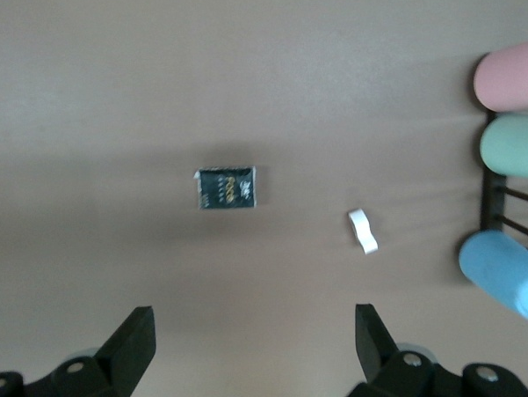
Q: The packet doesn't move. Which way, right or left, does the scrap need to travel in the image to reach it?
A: left
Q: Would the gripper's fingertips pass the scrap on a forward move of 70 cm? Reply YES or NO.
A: YES
